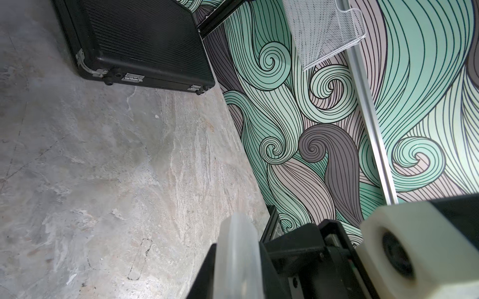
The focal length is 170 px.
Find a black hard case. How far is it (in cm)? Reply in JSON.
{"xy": [128, 38], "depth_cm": 28.5}
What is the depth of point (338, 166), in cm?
59.9
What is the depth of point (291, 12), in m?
0.458
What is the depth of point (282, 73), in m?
0.581
